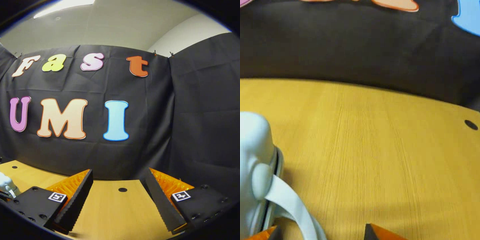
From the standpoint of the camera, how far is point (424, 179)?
0.31 metres

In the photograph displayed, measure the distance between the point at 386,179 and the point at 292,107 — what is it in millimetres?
319

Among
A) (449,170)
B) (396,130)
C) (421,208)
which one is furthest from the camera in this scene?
(396,130)

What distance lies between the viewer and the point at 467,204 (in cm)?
27.9

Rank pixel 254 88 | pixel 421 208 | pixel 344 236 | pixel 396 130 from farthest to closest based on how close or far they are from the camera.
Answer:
1. pixel 254 88
2. pixel 396 130
3. pixel 421 208
4. pixel 344 236

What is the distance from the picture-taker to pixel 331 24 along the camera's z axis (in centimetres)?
46.6

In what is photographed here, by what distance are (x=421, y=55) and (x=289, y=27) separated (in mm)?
412

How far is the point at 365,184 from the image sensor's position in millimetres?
285

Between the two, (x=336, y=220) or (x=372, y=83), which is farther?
(x=372, y=83)

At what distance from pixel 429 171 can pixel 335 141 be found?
7.99 inches

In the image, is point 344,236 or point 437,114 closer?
point 344,236

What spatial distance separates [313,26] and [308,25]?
0.051 ft

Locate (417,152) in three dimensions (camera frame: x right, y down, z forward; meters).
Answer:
(0.126, 0.075, 0.377)

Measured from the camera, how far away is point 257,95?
49.9cm

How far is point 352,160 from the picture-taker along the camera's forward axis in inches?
12.82

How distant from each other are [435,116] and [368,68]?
0.878 feet

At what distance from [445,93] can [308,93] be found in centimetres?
49.6

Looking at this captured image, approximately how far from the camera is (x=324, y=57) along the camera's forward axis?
1.791 ft

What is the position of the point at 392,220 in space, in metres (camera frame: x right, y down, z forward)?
(0.056, 0.166, 0.231)

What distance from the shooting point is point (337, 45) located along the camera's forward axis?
519mm

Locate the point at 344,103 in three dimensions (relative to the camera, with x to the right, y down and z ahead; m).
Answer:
(-0.042, -0.054, 0.507)

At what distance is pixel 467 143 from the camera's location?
1.481 feet

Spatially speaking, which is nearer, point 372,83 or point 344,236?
point 344,236
